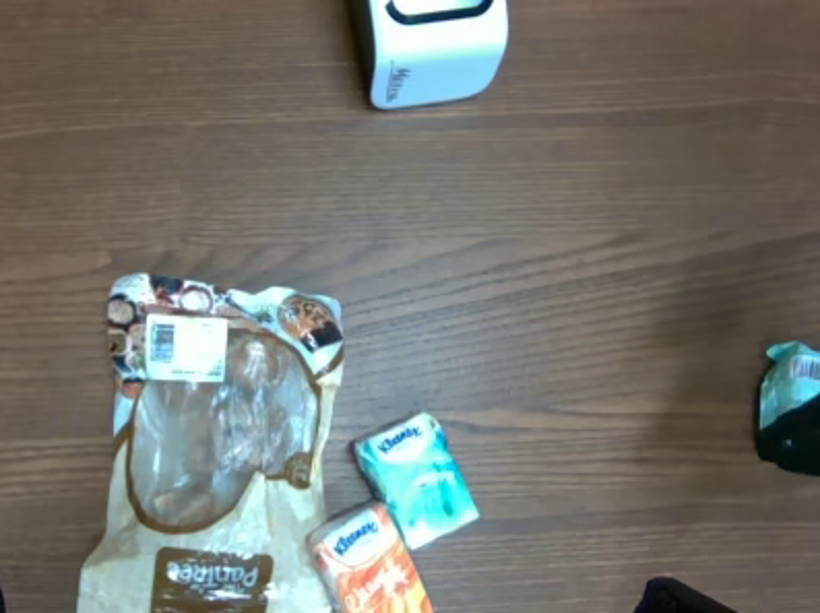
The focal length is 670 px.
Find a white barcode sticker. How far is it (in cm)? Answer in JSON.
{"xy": [184, 347], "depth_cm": 41.0}
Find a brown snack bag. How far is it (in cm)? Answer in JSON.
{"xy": [203, 479], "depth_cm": 41.0}
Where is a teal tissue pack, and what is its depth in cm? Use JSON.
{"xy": [416, 479], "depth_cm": 41.3}
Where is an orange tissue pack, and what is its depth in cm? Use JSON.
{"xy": [370, 578], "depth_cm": 39.9}
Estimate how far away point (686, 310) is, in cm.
47.3
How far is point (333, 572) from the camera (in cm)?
39.6
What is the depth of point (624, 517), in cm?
45.0
